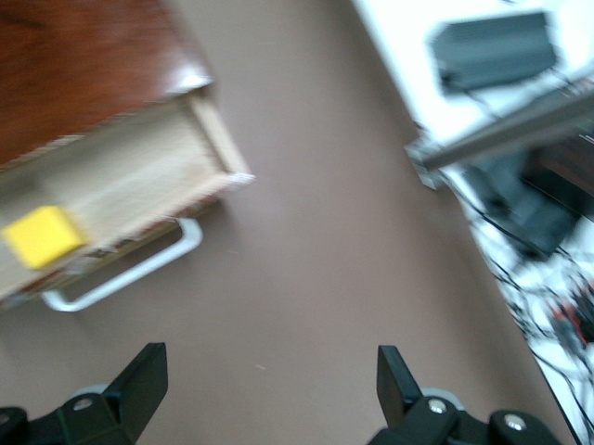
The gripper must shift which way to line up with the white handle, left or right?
left

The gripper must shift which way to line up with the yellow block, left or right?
left

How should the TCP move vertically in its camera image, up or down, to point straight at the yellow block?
up

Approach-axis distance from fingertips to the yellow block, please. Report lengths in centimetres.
~20.5 cm

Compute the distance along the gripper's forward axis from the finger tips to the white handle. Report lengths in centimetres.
~39.3 cm

